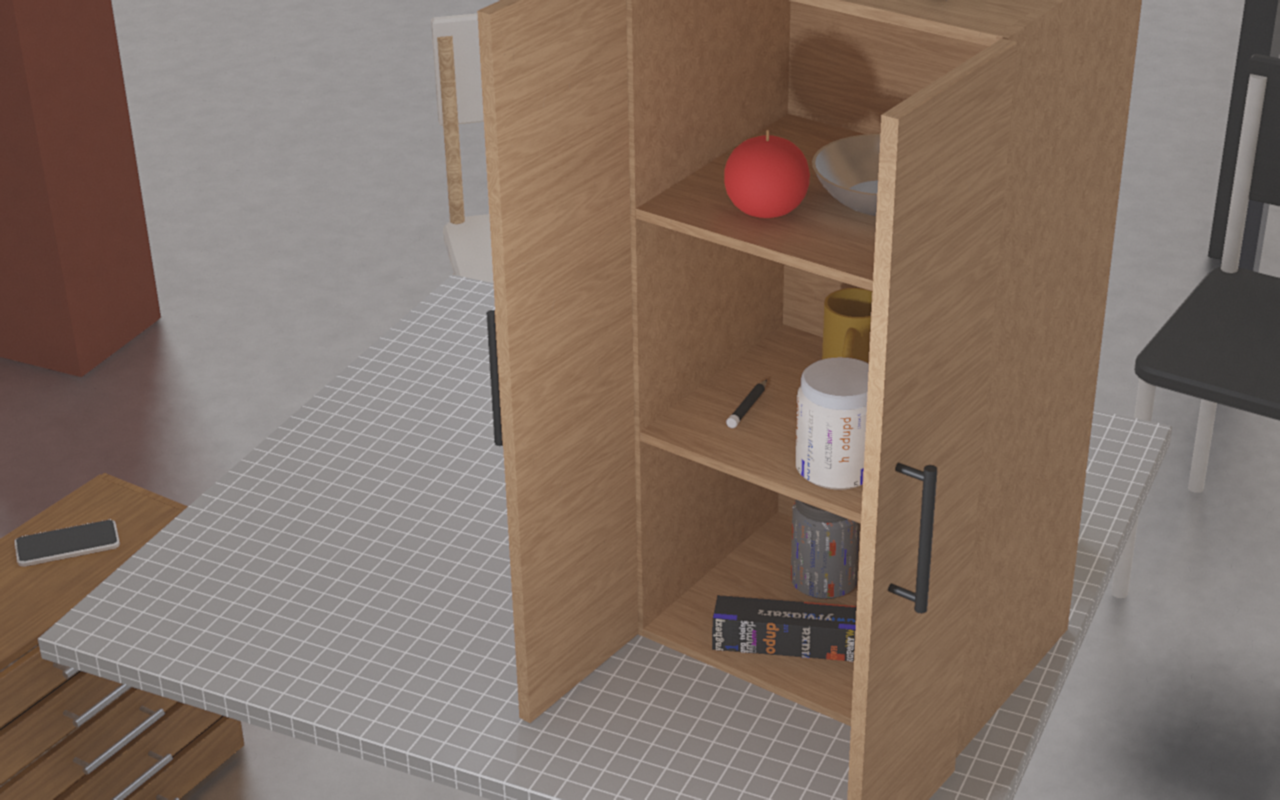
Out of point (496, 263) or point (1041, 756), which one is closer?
point (496, 263)

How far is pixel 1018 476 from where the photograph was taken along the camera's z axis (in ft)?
6.215

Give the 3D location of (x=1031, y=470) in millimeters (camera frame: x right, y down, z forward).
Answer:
(368, 66, 1918)

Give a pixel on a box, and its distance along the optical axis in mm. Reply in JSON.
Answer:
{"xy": [784, 628], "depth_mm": 2089}

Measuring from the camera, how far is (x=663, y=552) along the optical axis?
2.137m

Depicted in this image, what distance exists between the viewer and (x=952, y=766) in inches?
77.04

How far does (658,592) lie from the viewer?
7.067 feet

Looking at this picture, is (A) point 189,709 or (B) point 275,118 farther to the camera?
(B) point 275,118

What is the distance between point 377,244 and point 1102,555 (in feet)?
8.950

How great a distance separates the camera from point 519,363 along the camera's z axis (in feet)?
6.004

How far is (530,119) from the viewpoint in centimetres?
173.3

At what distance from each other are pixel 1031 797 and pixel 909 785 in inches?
50.57

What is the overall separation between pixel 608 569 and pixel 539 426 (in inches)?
9.43

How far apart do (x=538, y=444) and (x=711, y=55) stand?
401mm

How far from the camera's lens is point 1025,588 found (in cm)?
200.5

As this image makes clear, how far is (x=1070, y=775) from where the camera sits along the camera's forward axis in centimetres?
313.2

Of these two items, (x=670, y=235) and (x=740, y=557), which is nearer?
(x=670, y=235)

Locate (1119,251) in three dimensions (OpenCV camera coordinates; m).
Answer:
(1.083, -0.336, 4.613)
